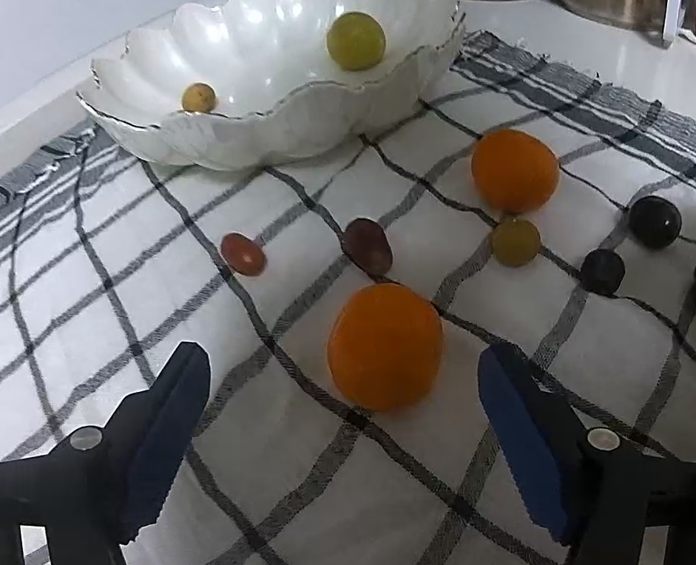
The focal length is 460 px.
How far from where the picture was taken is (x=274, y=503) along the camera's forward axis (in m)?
0.146

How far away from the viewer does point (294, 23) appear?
37.2cm

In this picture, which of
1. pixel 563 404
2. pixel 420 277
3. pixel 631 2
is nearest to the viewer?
pixel 563 404

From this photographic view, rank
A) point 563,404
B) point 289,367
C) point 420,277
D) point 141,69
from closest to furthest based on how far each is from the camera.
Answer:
point 563,404 → point 289,367 → point 420,277 → point 141,69

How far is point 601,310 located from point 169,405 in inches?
6.73

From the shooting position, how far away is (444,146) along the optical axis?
0.865 ft

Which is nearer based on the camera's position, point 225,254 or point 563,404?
point 563,404

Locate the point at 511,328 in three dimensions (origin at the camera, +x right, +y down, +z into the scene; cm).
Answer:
(6.7, 2.0, 17.8)

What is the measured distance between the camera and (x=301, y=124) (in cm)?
21.2

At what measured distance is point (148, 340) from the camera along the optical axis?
0.652ft

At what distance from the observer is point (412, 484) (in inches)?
5.74

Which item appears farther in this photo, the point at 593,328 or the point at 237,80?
the point at 237,80

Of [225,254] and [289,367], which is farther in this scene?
[225,254]

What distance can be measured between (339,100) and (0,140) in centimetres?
33.7

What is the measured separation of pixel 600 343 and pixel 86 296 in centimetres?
25.5

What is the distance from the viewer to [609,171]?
23.0 centimetres

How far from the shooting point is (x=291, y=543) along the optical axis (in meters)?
0.136

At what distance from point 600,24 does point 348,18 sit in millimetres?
304

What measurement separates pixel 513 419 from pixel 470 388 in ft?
0.255

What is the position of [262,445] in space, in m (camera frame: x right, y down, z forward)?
(-0.032, 0.062, 0.161)

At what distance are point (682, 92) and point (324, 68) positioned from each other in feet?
1.024

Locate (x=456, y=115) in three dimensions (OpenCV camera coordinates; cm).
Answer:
(7.4, -11.0, 28.4)

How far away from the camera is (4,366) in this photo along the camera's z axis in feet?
0.642
